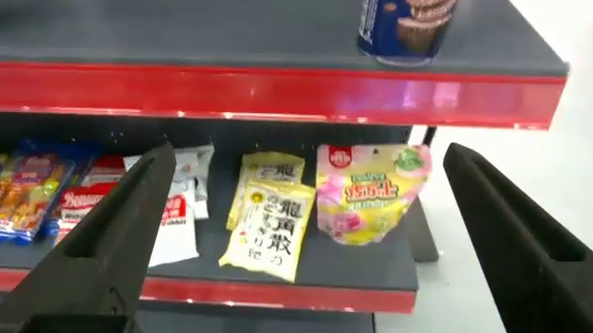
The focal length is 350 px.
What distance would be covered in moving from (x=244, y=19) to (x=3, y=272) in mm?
631

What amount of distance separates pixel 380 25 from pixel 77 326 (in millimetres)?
250

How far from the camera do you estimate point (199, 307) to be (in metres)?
0.960

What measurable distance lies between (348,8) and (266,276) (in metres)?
0.434

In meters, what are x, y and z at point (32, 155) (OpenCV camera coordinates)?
(-0.568, -0.024, 0.735)

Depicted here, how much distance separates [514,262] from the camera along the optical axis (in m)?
0.090

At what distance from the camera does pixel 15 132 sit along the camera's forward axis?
0.765 metres

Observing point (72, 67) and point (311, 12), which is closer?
point (72, 67)

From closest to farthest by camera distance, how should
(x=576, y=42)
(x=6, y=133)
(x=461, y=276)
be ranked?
1. (x=6, y=133)
2. (x=461, y=276)
3. (x=576, y=42)

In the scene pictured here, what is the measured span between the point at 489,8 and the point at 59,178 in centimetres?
77.2

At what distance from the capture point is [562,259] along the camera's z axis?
0.083 m

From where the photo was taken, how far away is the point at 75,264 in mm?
76

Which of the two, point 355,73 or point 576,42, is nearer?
point 355,73

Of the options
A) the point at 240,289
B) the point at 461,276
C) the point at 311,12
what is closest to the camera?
the point at 311,12

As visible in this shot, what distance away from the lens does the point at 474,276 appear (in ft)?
3.850

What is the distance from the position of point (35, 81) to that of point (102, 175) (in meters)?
0.485

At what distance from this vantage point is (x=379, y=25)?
0.253 meters

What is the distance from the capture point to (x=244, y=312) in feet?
3.139

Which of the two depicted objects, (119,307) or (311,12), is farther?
(311,12)

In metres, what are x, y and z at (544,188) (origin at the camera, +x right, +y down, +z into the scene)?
(0.983, 0.088, 1.439)

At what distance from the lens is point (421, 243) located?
1.199 m

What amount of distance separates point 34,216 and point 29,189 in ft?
0.240

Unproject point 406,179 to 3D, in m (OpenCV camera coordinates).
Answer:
(0.168, 0.021, 0.544)
